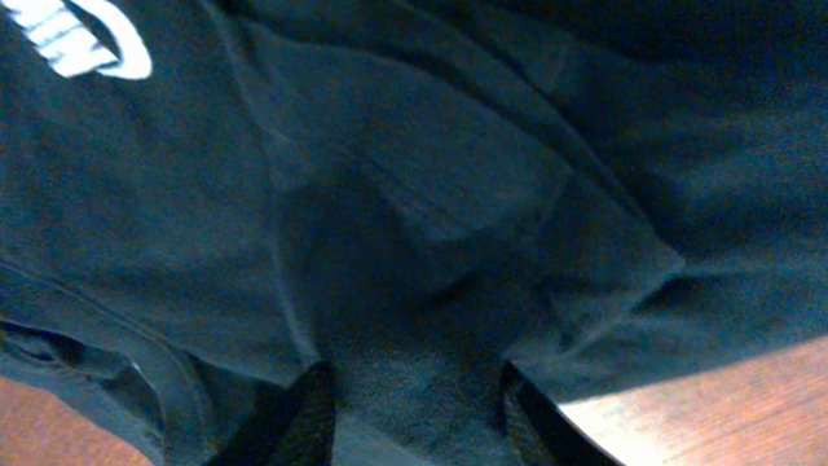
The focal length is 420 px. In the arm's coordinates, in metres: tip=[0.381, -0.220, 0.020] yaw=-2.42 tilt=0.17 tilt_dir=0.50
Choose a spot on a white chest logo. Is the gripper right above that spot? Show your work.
White chest logo: pixel (91, 40)
Going straight down, the gripper lands at: (416, 362)
Offset right in the image ≈ -0.078 m
Offset up in the image ≈ 0.071 m
Image right, in the arm's axes = (cos(yaw), sin(yaw)) = (cos(-2.42), sin(-2.42)) = (-0.751, -0.661)
Image up, in the arm's axes = (-sin(yaw), cos(yaw)) = (0.661, -0.751)
Move = offset right × image right + offset up × image up = -0.078 × (-0.751, -0.661) + 0.071 × (0.661, -0.751) = (0.106, -0.002) m
Target = tip + move = (0.381, -0.220) + (0.106, -0.002) = (0.487, -0.222) m
Length of the move = √(0.106² + (-0.002)²) = 0.106 m
Lined up (within 0.02 m)? 0.106 ≥ 0.02, so no
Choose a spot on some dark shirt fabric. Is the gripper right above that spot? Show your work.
Dark shirt fabric: pixel (427, 260)
Going straight down, the gripper lands at: (416, 362)
Offset right in the image ≈ 0.001 m
Offset up in the image ≈ 0.021 m
Image right, in the arm's axes = (cos(yaw), sin(yaw)) = (cos(-2.42), sin(-2.42)) = (-0.751, -0.661)
Image up, in the arm's axes = (-sin(yaw), cos(yaw)) = (0.661, -0.751)
Move = offset right × image right + offset up × image up = 0.001 × (-0.751, -0.661) + 0.021 × (0.661, -0.751) = (0.013, -0.016) m
Target = tip + move = (0.381, -0.220) + (0.013, -0.016) = (0.394, -0.236) m
Length of the move = √(0.013² + (-0.016)²) = 0.021 m
Lined up (within 0.02 m)? 0.021 ≥ 0.02, so no
